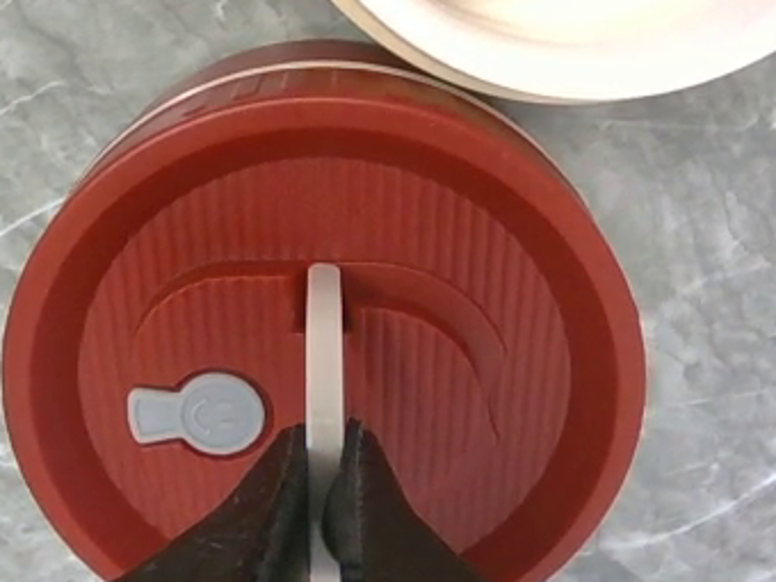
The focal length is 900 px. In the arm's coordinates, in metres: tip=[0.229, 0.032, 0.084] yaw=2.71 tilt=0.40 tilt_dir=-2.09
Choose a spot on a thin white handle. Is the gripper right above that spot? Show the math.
Thin white handle: at (322, 334)
Going straight down, the gripper lands at: (324, 448)
Error right in the picture ≈ 0.001 m
Error up in the picture ≈ 0.018 m
Picture right, in the arm's axes = (cos(yaw), sin(yaw)) = (cos(2.71), sin(2.71)) = (-0.908, 0.418)
Picture up, in the arm's axes = (-sin(yaw), cos(yaw)) = (-0.418, -0.908)
Move = error right × picture right + error up × picture up = 0.001 × (-0.908, 0.418) + 0.018 × (-0.418, -0.908) = (-0.008, -0.016) m
Goal = tip + move = (0.229, 0.032) + (-0.008, -0.016) = (0.221, 0.016) m
Length of the move = √((-0.008)² + (-0.016)²) = 0.018 m
Lined up (within 0.02 m)? 0.018 < 0.02, so yes
